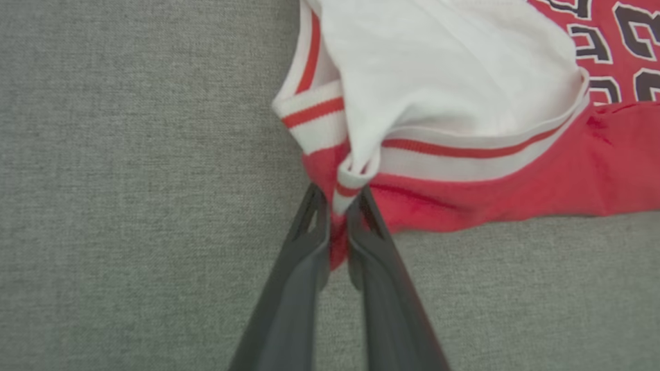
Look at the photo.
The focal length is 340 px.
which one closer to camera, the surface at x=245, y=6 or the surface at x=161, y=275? surface at x=161, y=275
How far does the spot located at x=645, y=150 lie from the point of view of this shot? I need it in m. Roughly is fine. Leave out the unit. 0.18
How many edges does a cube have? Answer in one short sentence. A cube has twelve edges.
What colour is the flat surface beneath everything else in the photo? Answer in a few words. Grey
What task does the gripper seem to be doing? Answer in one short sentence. It seems to be handling or folding a piece of clothing.
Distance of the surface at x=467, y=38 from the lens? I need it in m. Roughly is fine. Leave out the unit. 0.14
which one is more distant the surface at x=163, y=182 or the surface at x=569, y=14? surface at x=569, y=14
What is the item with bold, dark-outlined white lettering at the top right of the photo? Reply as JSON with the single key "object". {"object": "sports jersey"}
